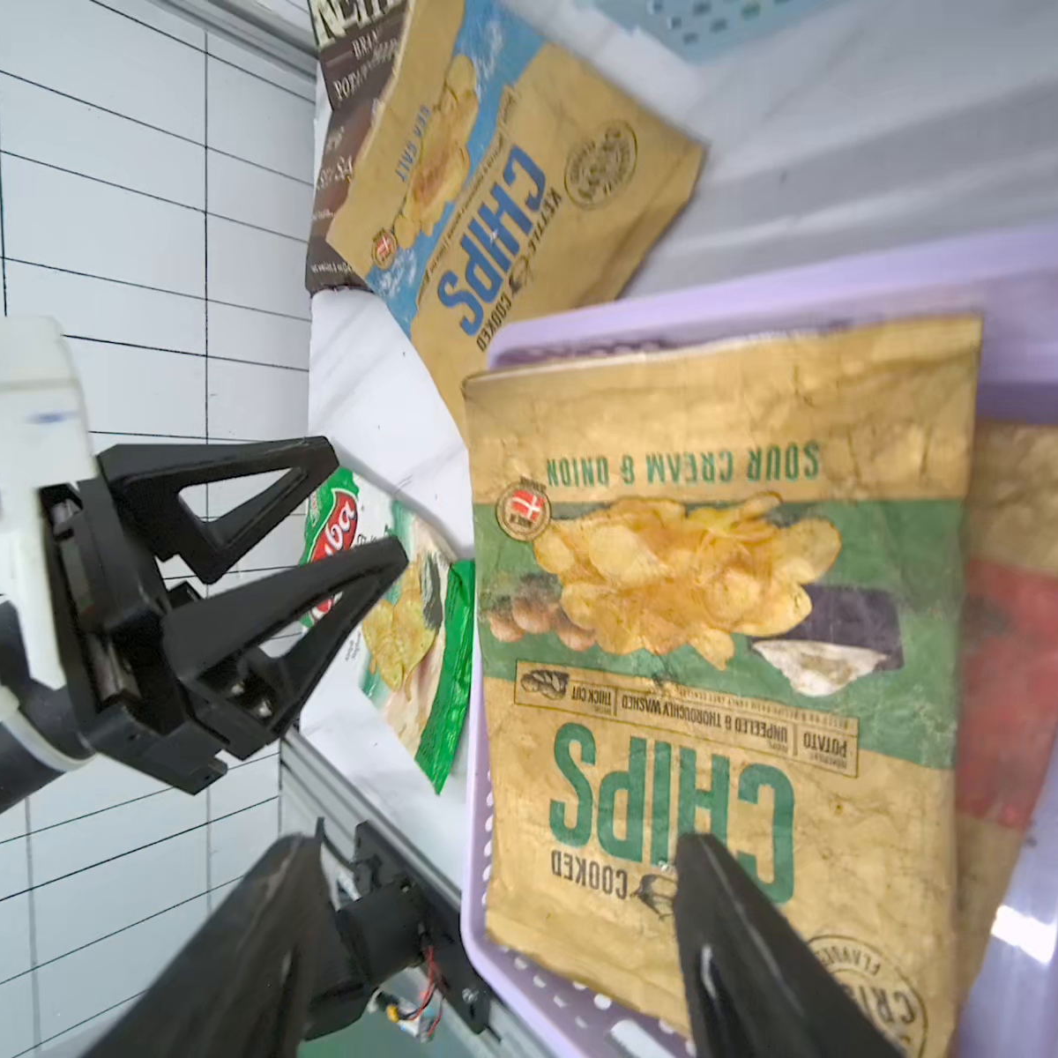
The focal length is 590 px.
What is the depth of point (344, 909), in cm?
49.7
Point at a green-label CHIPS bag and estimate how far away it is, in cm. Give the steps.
Position in the image: (715, 497)
Opposite edges: (484, 671), (956, 687)
Size in the image = √((956 − 484)² + (687 − 671)²) = 472 px
Physical size ≈ 18.6 cm
Distance from the camera = focal length × physical size / size in the image = 590 × 18.6 / 472 = 23.2 cm
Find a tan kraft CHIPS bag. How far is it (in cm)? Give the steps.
Position in the image: (521, 182)
Opposite edges: (393, 315), (577, 59)
Size in the image = √((577 − 393)² + (315 − 59)²) = 315 px
Physical size ≈ 21.3 cm
Distance from the camera = focal length × physical size / size in the image = 590 × 21.3 / 315 = 39.9 cm
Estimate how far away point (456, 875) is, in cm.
49.3
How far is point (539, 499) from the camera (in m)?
0.265
